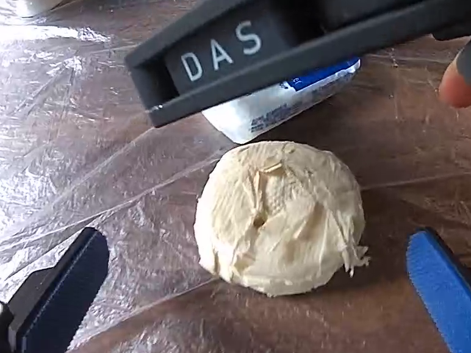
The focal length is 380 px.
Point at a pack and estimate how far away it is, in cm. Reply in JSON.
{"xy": [290, 102], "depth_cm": 15.6}
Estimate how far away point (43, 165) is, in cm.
15.7
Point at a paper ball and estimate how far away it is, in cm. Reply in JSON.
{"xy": [281, 217], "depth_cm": 11.4}
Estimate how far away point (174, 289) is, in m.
0.124
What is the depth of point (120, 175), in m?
0.154
